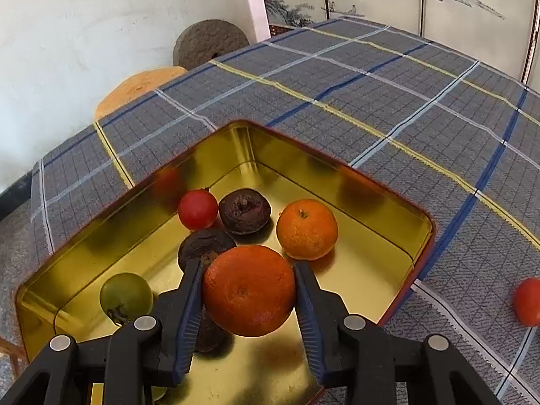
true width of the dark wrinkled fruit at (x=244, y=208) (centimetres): 4
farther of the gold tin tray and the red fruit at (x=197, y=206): red fruit
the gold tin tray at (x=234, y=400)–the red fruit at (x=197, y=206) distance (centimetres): 13
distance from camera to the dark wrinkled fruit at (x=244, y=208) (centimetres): 21
